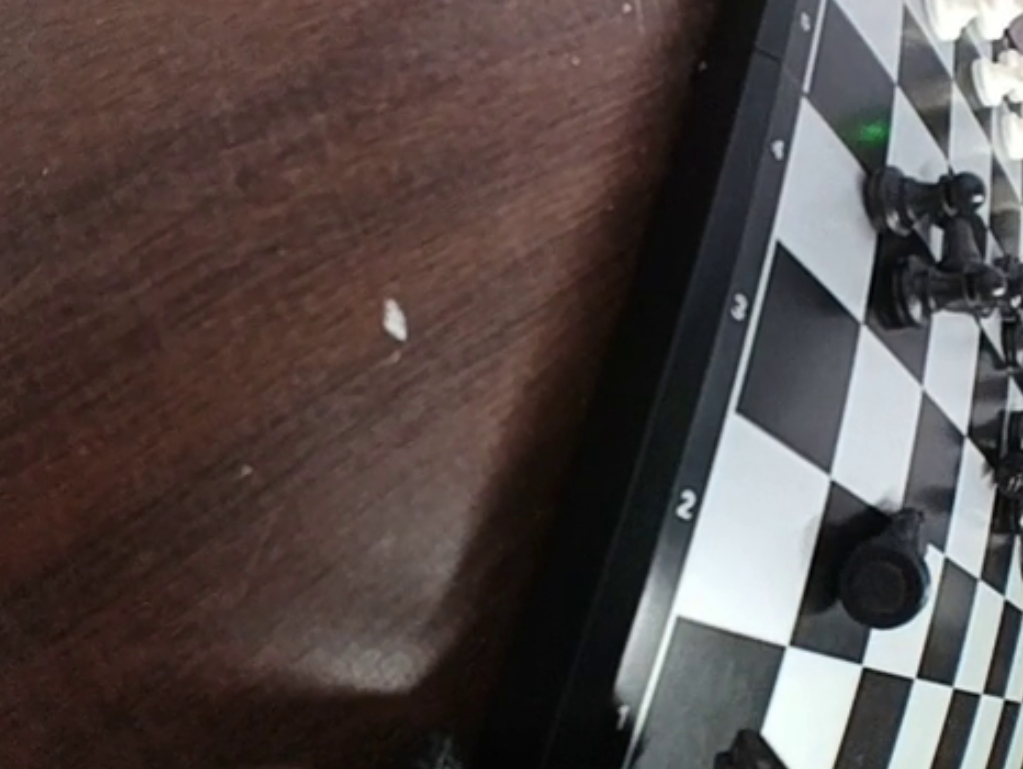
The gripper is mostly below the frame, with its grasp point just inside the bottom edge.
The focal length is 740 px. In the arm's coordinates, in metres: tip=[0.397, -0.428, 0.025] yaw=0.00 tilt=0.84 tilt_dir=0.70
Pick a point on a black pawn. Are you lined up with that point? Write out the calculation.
Black pawn: pixel (898, 201)
Where the gripper would land if lowered straight down: (591, 766)
Error right in the picture ≈ 0.076 m
Error up in the picture ≈ 0.095 m
Picture right, in the arm's axes = (cos(yaw), sin(yaw)) = (cos(0.00), sin(0.00)) = (1.000, 0.000)
Picture up, in the arm's axes = (-sin(yaw), cos(yaw)) = (0.000, 1.000)
Move = error right × picture right + error up × picture up = 0.076 × (1.000, 0.000) + 0.095 × (0.000, 1.000) = (0.076, 0.095) m
Target = tip + move = (0.397, -0.428) + (0.076, 0.095) = (0.473, -0.333) m
Distance to move = √(0.076² + 0.095²) = 0.122 m
Lined up (within 0.02 m)? 0.122 ≥ 0.02, so no
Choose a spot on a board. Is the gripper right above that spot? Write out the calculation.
Board: pixel (819, 420)
Where the gripper would land if lowered straight down: (591, 766)
Error right in the picture ≈ 0.050 m
Error up in the picture ≈ 0.049 m
Picture right, in the arm's axes = (cos(yaw), sin(yaw)) = (cos(0.00), sin(0.00)) = (1.000, 0.000)
Picture up, in the arm's axes = (-sin(yaw), cos(yaw)) = (0.000, 1.000)
Move = error right × picture right + error up × picture up = 0.050 × (1.000, 0.000) + 0.049 × (0.000, 1.000) = (0.050, 0.049) m
Target = tip + move = (0.397, -0.428) + (0.050, 0.049) = (0.447, -0.379) m
Distance to move = √(0.050² + 0.049²) = 0.070 m
Lined up (within 0.02 m)? 0.070 ≥ 0.02, so no
